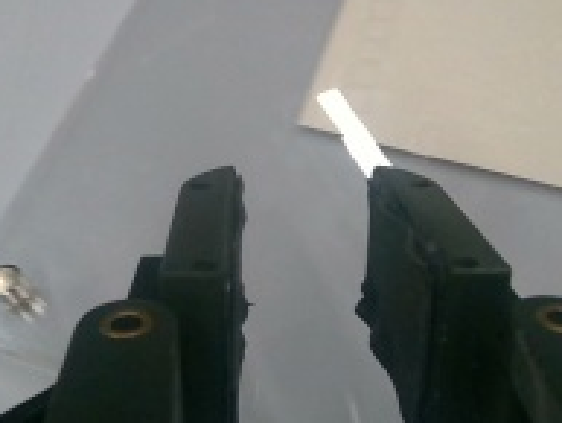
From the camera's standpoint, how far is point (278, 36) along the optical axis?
212mm

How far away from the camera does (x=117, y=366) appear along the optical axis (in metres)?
0.063

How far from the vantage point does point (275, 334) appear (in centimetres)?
16.2

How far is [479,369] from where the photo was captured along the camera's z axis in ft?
0.256

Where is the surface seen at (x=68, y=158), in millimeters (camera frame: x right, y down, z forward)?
(-65, -16, 189)

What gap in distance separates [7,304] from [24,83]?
0.078 metres

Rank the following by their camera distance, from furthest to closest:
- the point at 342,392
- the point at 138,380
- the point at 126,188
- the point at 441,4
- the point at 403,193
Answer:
the point at 441,4, the point at 126,188, the point at 342,392, the point at 403,193, the point at 138,380

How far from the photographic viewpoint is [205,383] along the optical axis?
7.7 centimetres

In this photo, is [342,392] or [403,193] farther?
[342,392]

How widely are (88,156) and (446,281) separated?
0.461ft

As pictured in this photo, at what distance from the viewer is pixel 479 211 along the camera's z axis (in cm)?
17.8

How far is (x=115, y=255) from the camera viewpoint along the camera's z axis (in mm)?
173

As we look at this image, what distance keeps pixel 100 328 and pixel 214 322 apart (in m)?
0.013

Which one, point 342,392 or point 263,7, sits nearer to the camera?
point 342,392

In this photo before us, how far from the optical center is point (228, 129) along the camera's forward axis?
0.634ft

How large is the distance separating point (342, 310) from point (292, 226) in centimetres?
2.7

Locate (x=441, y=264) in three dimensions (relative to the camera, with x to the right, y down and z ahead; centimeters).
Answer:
(1.9, 0.6, 7.6)

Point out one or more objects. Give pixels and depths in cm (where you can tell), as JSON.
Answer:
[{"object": "clear acrylic sheet", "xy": [216, 91]}, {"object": "small metal stud", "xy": [16, 293], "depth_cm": 16.8}]
